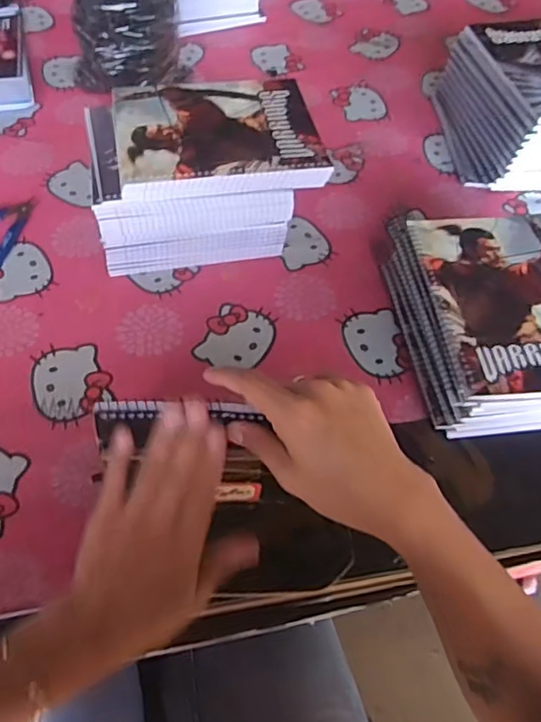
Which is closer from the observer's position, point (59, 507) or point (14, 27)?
point (59, 507)

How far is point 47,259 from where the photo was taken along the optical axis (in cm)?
64.4

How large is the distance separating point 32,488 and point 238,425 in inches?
8.93

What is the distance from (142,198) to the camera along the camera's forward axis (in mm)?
530

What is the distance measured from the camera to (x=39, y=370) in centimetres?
57.8

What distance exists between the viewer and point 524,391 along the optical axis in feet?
1.748

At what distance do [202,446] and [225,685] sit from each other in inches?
13.16

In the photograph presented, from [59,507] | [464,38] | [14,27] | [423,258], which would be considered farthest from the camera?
[14,27]

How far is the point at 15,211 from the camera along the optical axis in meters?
0.667

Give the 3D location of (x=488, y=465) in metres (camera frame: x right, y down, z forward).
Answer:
(0.202, 0.094, 0.594)

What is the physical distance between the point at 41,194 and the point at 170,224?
0.215m

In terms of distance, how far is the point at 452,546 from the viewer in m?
0.377

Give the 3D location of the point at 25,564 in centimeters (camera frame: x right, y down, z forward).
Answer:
(-20.4, 16.4, 49.3)

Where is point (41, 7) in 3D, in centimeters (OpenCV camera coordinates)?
(-38.2, -58.9, 88.9)

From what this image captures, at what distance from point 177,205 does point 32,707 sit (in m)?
0.412

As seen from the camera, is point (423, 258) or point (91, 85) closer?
point (423, 258)

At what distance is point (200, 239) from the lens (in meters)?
0.628

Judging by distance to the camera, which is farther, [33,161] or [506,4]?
[506,4]

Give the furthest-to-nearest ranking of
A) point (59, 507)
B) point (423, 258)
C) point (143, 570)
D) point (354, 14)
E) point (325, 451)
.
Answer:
point (354, 14)
point (423, 258)
point (59, 507)
point (143, 570)
point (325, 451)

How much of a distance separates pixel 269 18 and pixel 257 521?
832 mm

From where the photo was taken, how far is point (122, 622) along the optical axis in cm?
39.8

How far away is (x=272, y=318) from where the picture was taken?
640mm

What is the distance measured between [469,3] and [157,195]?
0.851 m
